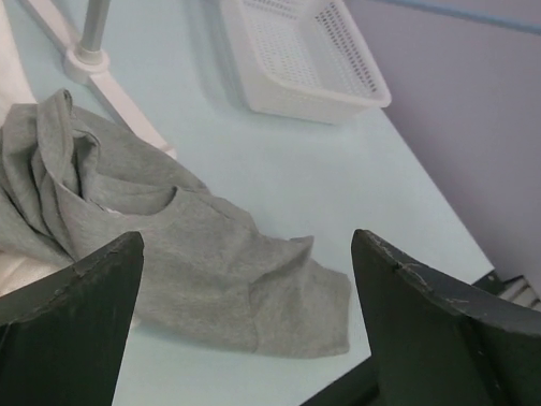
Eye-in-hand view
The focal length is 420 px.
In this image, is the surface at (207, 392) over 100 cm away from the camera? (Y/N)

N

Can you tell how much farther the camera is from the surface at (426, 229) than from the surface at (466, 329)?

around 68.4 cm

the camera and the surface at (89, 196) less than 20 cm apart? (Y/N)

N

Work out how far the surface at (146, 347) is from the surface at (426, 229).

around 53.4 cm

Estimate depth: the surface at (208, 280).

around 42.1 cm

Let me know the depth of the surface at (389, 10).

around 90.1 cm

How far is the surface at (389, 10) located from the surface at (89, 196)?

around 79.7 cm

